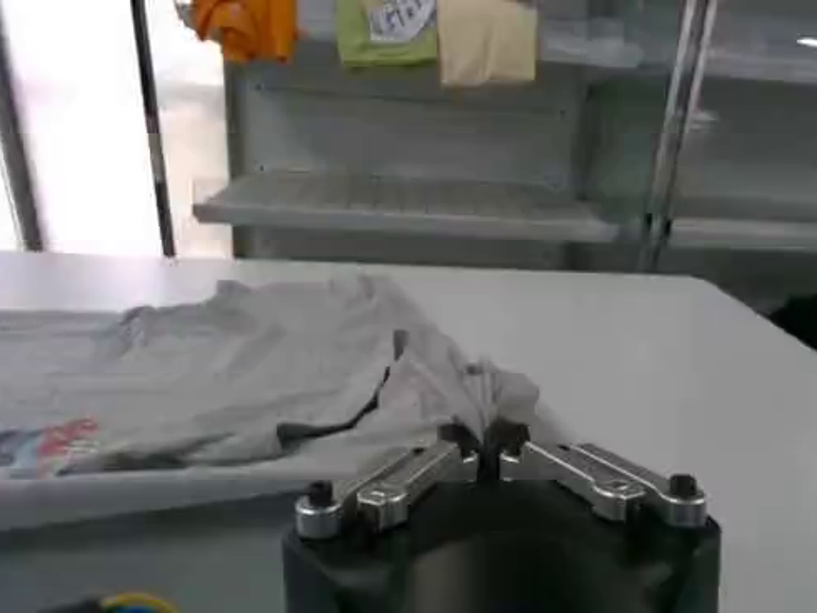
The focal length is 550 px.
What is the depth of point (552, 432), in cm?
35.9
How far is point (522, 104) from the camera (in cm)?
146.3
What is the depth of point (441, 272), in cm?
64.3
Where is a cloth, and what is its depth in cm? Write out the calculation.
Location: (487, 29)
Edge pixels: (439, 43), (536, 43)
Size in pixels = 536 - 439 = 97 px
Real size ~ 18.9 cm
Depth = focal length * real size / size in pixels = 550 * 18.9 / 97 = 107.2 cm
